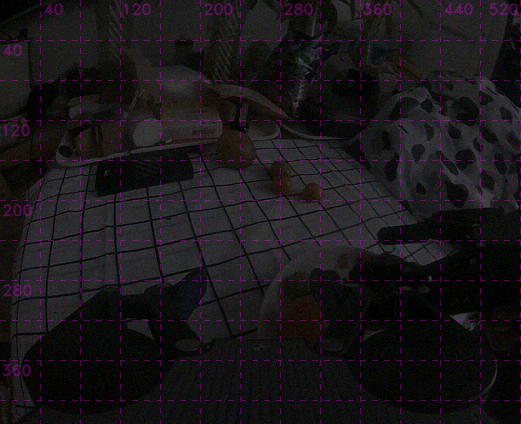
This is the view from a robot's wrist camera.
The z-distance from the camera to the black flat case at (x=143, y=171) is twelve inches.
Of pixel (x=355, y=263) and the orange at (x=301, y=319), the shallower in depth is the orange at (x=301, y=319).
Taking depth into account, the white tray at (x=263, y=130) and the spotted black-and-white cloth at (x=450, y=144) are eighteen inches apart.
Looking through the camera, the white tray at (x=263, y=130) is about eighteen inches away.
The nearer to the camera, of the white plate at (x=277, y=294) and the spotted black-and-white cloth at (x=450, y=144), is the white plate.
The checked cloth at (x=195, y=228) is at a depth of eleven inches.
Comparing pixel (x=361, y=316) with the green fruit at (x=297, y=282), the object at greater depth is the green fruit at (x=297, y=282).
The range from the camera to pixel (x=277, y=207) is thirteen inches.
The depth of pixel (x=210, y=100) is eighteen inches.
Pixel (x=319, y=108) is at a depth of eighteen inches.
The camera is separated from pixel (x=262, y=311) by seven inches.
